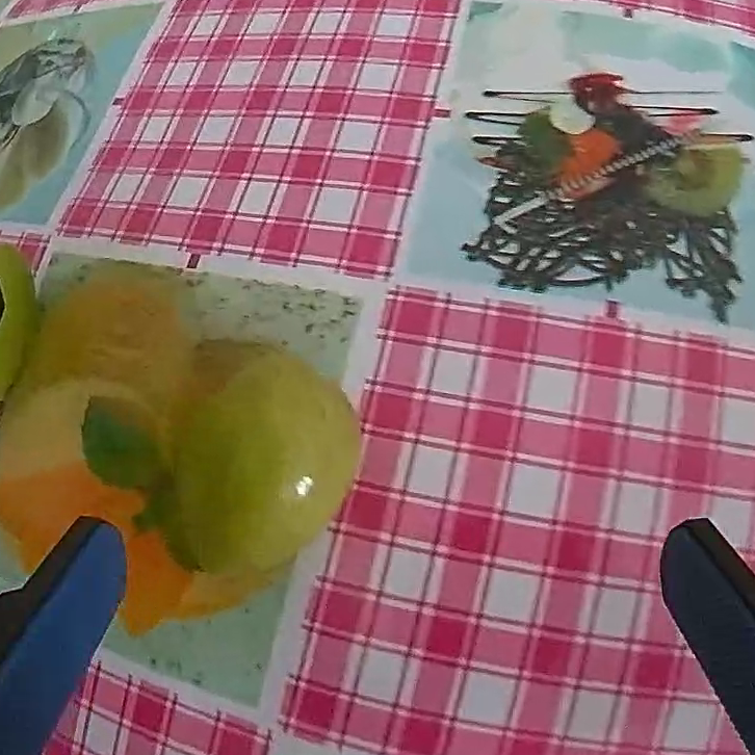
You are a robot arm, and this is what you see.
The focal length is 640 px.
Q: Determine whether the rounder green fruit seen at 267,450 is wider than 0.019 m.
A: Yes.
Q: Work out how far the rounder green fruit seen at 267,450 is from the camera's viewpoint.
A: 0.132 m.
